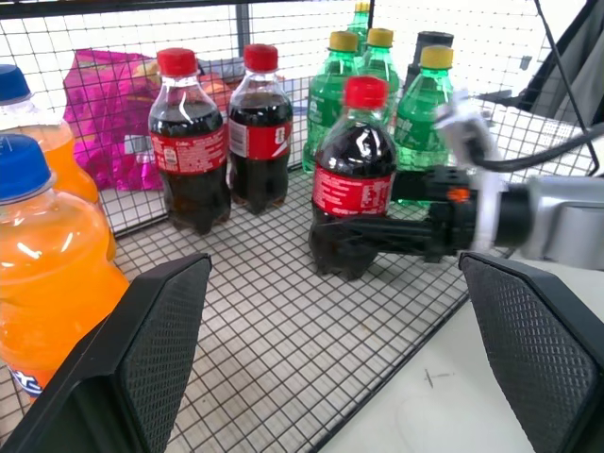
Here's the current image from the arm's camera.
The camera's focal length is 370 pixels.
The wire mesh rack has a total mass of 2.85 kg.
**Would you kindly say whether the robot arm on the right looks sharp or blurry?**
Blurry

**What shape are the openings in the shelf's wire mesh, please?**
Roughly square

**Checking: how far is the bottle at (351, 184) from my camera right now, in m? Reply in plain English.**
The range from the camera to the bottle at (351, 184) is 0.261m.

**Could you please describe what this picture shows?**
A robot arm reaches toward a dark soda bottle on a wire mesh rack that also holds orange and green soft drink bottles, with black gripper fingers in the foreground.

**Is it the case that pixel (379, 223) is closer to the camera than pixel (526, 427)?**
No

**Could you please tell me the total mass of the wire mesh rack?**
2.85 kg

